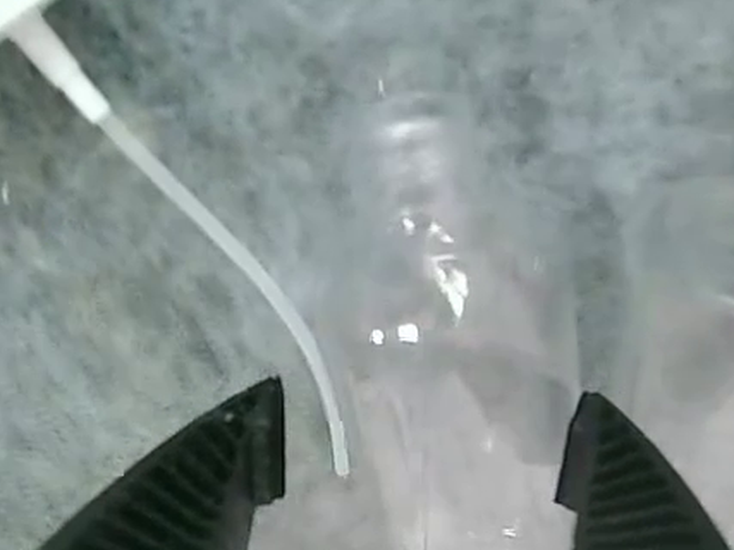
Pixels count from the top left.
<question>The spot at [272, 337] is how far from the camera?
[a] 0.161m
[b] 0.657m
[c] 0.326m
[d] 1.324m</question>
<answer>[a]</answer>
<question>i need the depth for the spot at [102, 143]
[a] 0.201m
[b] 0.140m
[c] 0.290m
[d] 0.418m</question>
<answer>[b]</answer>
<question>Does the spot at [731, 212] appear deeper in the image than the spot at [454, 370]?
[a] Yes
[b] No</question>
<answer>[b]</answer>
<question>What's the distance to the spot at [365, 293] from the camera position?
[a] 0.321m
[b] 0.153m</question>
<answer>[b]</answer>
